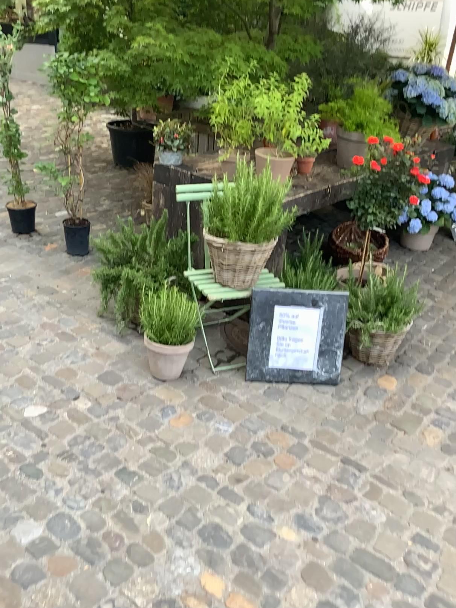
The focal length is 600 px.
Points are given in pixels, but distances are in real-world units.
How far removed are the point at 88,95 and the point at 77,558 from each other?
2832 millimetres

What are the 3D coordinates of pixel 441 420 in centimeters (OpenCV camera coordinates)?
(94, 51, 266)

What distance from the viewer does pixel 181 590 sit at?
5.76ft

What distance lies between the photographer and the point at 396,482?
227cm

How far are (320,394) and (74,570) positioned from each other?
4.47 ft

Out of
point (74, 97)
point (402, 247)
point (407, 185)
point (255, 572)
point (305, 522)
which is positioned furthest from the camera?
point (402, 247)

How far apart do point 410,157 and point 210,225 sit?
107 centimetres

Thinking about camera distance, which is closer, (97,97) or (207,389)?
(207,389)

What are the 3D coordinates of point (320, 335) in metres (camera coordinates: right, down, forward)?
(0.43, 0.15, 2.82)

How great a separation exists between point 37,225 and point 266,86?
2.25m

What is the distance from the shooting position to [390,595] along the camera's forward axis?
1807 mm

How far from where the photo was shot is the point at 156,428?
2.42 metres

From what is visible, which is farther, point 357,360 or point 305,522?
point 357,360

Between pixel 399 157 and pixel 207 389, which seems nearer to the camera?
pixel 207 389

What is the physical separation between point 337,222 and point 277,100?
147 cm

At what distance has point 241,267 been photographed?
2.78 meters

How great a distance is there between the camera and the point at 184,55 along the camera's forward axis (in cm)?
353

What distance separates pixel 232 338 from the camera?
3075 mm

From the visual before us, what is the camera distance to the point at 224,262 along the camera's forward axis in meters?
2.82

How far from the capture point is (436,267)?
169 inches

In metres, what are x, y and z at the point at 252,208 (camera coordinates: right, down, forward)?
(0.11, -0.43, 2.68)

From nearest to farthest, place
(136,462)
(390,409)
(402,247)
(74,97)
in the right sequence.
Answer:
(136,462), (390,409), (74,97), (402,247)

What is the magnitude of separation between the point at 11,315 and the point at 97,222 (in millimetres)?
1611
